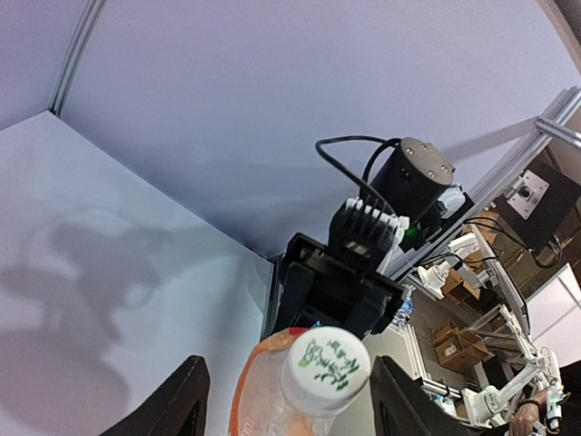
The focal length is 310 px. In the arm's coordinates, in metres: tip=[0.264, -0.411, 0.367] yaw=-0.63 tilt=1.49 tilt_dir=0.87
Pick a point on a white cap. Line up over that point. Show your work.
White cap: pixel (324, 361)
Going straight down, the gripper lands at: (289, 372)
Error right in the picture ~ 0.008 m
Error up in the picture ~ 0.003 m
Picture right, in the arm's axes = (cos(yaw), sin(yaw)) = (cos(-0.63), sin(-0.63)) = (0.808, -0.589)
Picture up, in the arm's axes = (-sin(yaw), cos(yaw)) = (0.589, 0.808)
Move = error right * picture right + error up * picture up = 0.008 * (0.808, -0.589) + 0.003 * (0.589, 0.808) = (0.008, -0.002) m
Target = tip + move = (0.264, -0.411) + (0.008, -0.002) = (0.272, -0.413) m
Length of the move = sqrt(0.008**2 + (-0.002)**2) = 0.008 m
Already lined up (within 0.02 m)? 0.008 < 0.02, so yes
